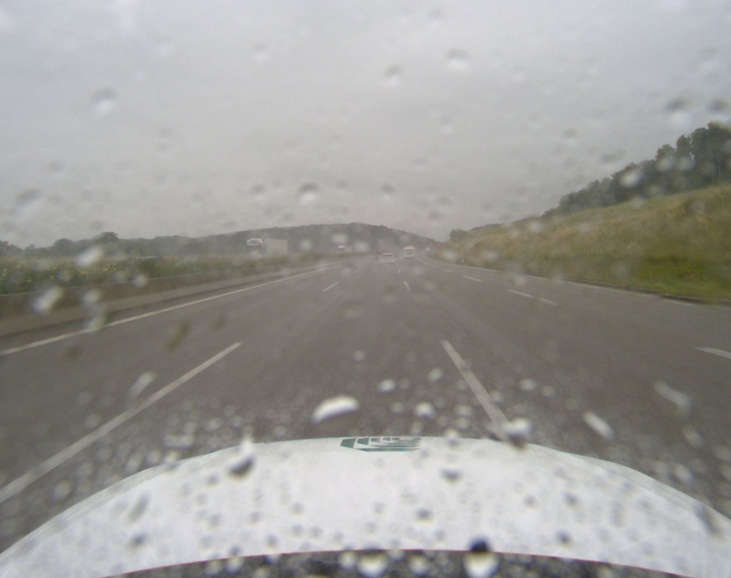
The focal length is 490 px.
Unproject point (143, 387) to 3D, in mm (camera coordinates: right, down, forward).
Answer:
(-2697, 1158, 6146)

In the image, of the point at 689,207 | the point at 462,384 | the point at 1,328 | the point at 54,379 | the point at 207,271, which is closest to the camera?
the point at 462,384

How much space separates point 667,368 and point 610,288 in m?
13.5

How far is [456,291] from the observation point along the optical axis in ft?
61.8

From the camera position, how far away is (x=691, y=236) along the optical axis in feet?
76.5

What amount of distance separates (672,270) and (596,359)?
19173 mm

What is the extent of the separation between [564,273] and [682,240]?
6421mm

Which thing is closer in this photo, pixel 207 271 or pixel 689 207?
pixel 207 271

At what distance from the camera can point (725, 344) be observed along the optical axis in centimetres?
781

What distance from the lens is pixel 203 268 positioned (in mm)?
21860

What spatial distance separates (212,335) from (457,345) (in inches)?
189

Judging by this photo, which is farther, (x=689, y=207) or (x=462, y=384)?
(x=689, y=207)

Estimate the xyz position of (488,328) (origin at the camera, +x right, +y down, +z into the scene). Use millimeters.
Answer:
(2494, 758, 9992)

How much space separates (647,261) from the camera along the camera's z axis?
25.6 meters

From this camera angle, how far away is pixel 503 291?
18.5 metres

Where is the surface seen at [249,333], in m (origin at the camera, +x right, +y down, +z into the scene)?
(-2.28, 0.84, 9.87)

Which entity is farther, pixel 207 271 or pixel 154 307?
pixel 207 271

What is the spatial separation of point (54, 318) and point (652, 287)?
1854 cm

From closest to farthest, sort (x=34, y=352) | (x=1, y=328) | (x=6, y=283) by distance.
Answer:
1. (x=34, y=352)
2. (x=1, y=328)
3. (x=6, y=283)

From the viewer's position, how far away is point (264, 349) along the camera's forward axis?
8100mm

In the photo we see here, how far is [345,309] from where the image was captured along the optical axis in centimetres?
1355

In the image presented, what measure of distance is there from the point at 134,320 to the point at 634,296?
1432cm

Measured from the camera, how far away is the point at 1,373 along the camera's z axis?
7001 millimetres
